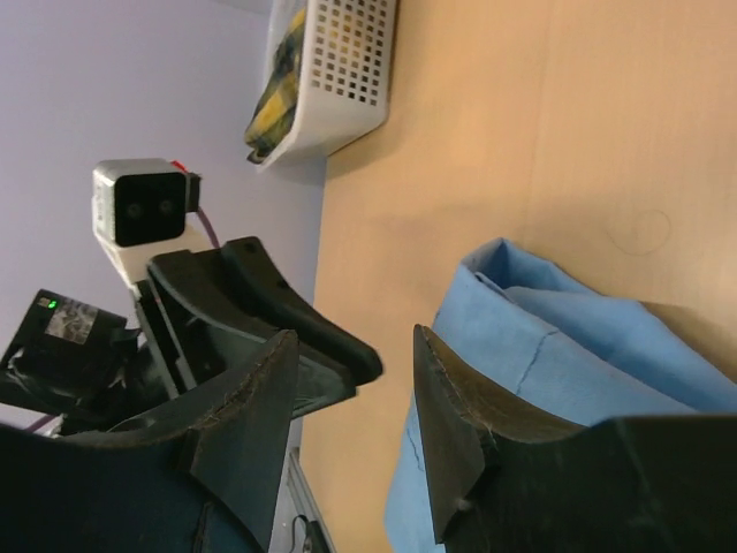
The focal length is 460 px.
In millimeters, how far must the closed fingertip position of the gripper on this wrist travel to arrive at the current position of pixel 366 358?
59

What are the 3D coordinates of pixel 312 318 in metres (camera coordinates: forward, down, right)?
(0.227, 0.019, -0.029)

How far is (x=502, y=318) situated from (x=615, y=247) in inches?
2.67

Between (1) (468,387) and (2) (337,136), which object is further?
(2) (337,136)

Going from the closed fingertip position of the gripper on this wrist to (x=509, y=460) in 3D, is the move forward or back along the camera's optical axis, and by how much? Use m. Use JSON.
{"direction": "back", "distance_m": 0.099}

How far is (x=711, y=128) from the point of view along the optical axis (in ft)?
0.580

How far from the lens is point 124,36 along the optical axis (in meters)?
0.665

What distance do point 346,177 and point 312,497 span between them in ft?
1.538

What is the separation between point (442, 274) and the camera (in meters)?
0.363

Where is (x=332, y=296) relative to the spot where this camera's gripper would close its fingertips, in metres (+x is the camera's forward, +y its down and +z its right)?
(0.502, 0.005, -0.050)

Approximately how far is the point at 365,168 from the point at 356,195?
0.131ft

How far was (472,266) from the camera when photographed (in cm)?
27.4

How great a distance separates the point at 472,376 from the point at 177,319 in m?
0.173

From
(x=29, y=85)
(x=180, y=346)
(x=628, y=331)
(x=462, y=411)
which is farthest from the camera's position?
(x=29, y=85)

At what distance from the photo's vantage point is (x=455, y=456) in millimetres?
82

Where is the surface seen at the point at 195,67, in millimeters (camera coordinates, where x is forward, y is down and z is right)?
(701, -330, -273)

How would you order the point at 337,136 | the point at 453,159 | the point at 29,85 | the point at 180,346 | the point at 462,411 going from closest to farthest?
the point at 462,411 < the point at 180,346 < the point at 453,159 < the point at 337,136 < the point at 29,85

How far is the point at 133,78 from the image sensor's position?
0.676m

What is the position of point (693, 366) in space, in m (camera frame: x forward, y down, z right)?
(0.164, 0.032, 0.117)

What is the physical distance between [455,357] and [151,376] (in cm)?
22.3

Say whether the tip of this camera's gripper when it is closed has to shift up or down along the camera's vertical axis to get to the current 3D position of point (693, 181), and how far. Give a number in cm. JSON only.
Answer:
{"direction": "up", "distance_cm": 5.9}

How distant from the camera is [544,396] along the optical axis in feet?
0.723

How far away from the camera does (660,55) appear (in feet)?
0.653

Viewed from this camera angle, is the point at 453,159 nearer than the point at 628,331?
No

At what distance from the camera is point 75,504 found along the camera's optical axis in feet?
0.147

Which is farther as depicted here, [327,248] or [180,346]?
[327,248]

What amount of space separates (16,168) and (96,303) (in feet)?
0.720
